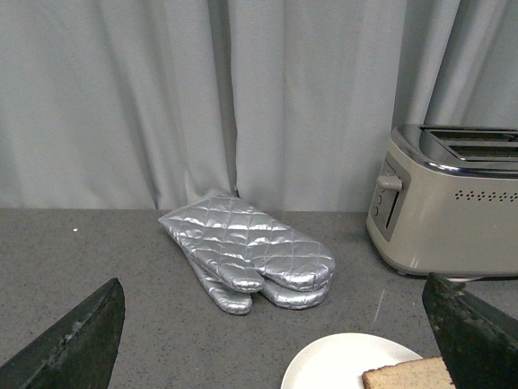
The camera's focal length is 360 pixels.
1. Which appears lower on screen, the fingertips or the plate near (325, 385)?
the plate near (325, 385)
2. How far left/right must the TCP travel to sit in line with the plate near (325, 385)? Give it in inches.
right: 3.3 in
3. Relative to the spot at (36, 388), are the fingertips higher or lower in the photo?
higher
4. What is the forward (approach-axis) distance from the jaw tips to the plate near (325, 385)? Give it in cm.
roughly 16.0 cm
